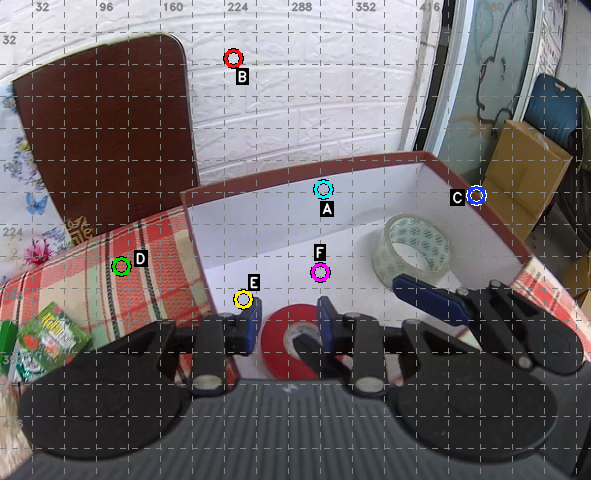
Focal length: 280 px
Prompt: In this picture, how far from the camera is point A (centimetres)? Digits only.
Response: 27.1

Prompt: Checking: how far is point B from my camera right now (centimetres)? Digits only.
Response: 30.4

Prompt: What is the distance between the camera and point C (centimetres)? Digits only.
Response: 25.0

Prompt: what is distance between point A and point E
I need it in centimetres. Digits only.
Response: 13.6

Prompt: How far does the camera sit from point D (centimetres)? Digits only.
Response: 28.0

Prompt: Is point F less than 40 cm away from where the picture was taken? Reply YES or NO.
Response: YES

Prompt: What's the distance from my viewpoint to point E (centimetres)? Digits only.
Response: 26.9

